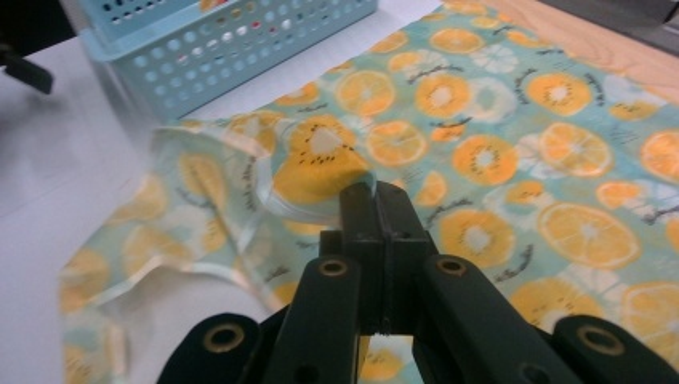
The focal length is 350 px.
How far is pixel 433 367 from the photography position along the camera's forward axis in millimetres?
67

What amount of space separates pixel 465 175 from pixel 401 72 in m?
0.12

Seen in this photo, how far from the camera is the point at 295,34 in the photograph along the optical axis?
353mm

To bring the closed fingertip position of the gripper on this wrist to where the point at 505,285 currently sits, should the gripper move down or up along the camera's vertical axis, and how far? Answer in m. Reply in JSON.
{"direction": "down", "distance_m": 0.048}

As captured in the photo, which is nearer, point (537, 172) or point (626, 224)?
point (626, 224)

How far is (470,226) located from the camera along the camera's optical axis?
0.23 metres

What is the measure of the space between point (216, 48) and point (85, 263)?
0.672 ft

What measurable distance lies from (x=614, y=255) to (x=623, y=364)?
0.641 feet

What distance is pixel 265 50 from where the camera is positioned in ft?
1.13

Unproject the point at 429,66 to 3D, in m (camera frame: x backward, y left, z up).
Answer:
(-0.324, -0.085, 0.117)

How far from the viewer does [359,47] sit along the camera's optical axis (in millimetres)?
367

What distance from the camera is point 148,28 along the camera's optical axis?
0.44m

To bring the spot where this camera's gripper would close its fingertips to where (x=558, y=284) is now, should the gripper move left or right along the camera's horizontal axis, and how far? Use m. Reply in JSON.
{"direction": "right", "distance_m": 0.114}

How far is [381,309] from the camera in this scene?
8.2cm

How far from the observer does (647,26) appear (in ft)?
4.14

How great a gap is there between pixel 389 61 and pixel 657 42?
1.44 m

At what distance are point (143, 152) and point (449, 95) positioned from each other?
0.28m

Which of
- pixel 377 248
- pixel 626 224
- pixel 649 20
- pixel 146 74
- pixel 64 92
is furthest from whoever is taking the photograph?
pixel 649 20

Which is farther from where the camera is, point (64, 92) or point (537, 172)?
point (64, 92)

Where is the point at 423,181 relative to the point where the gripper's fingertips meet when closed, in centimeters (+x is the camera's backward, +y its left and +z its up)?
(-14.7, -5.4, 1.4)

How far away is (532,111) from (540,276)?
14.7 centimetres

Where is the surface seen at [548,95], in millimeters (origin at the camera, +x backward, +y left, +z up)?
(-287, -174, 80)

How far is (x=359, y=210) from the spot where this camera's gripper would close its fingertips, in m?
0.01

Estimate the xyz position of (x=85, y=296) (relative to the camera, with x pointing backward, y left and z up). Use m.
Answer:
(-0.199, 0.146, -0.061)

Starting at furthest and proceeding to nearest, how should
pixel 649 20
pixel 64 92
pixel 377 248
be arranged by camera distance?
pixel 649 20 > pixel 64 92 > pixel 377 248

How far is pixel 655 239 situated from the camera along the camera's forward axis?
0.686 feet
